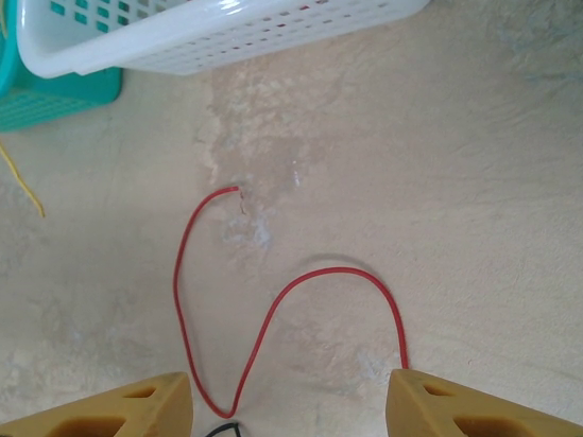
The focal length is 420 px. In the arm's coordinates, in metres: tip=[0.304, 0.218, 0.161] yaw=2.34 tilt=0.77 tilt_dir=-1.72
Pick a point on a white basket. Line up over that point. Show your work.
White basket: at (84, 30)
Spot straight below the gripper: (435, 331)
Gap right in the picture ~ -0.196 m
Gap up in the picture ~ 0.191 m
Picture right, in the arm's axes = (cos(yaw), sin(yaw)) = (cos(2.34), sin(2.34)) = (-0.696, 0.718)
Picture up, in the arm's axes = (-sin(yaw), cos(yaw)) = (-0.718, -0.696)
Move = gap right * picture right + gap up * picture up = -0.196 * (-0.696, 0.718) + 0.191 * (-0.718, -0.696) = (-0.001, -0.274) m
Goal = tip + move = (0.304, 0.218) + (-0.001, -0.274) = (0.303, -0.056) m
Length of the move = sqrt((-0.001)**2 + (-0.274)**2) = 0.274 m
Already lined up (within 0.02 m)? 0.274 >= 0.02, so no
